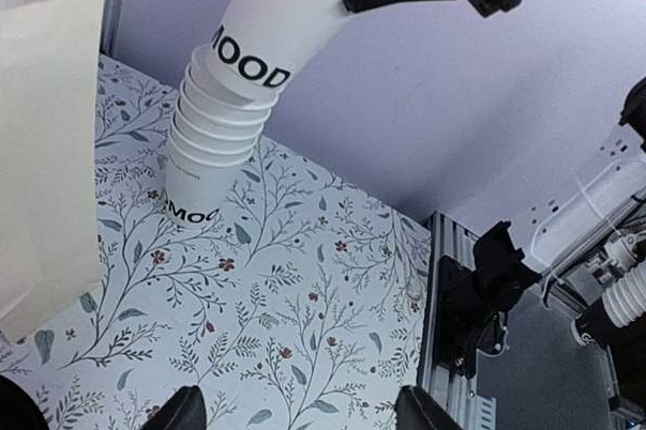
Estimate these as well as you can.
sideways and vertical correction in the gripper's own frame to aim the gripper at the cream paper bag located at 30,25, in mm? Go 115 millimeters left and 115 millimeters up.
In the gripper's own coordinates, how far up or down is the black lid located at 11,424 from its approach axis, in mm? Shift 89 millimeters down.
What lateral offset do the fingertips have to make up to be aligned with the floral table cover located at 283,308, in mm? I'd say 19 millimeters left.
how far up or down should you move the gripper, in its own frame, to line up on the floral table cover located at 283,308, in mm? Move the gripper 164 millimeters down.
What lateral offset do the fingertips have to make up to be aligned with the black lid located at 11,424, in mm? I'd say 176 millimeters left.
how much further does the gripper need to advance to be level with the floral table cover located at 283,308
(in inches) Around 9.6 inches forward.
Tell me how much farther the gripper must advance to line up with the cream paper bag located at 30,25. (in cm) 7.2 centimeters along the approach axis.
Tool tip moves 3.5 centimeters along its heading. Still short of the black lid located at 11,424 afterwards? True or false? False.
